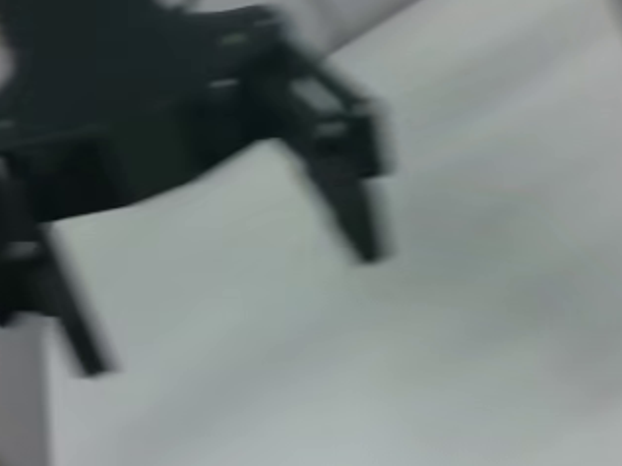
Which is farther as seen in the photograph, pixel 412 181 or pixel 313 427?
pixel 412 181

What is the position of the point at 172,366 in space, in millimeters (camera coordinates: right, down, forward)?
(-72, 69, 611)

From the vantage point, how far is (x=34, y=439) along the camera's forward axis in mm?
896

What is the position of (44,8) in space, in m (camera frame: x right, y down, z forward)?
(-0.080, -0.067, 0.362)

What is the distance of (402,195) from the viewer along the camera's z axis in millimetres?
627

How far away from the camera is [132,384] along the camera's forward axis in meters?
0.615

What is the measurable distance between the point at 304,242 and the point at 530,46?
0.173 m

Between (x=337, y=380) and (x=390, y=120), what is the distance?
20.9cm

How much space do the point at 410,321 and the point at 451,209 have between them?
7.8 centimetres

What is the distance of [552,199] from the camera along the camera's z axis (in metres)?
0.560

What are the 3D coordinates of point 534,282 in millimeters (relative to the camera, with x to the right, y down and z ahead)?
(98, 22, 521)

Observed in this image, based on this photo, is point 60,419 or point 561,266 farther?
point 60,419

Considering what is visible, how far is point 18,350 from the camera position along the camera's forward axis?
2.807 ft

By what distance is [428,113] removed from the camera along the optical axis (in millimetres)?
679

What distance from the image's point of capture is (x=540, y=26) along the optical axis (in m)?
0.692

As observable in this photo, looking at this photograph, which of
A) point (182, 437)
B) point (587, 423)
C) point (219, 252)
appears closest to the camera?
point (587, 423)

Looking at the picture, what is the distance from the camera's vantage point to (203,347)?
2.003ft

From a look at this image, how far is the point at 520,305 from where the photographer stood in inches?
20.20

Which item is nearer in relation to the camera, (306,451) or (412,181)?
(306,451)

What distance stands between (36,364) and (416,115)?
0.356 m

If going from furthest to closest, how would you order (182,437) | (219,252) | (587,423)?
1. (219,252)
2. (182,437)
3. (587,423)

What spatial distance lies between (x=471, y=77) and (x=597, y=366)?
0.264 m

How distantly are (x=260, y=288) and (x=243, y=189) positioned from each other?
0.108 metres
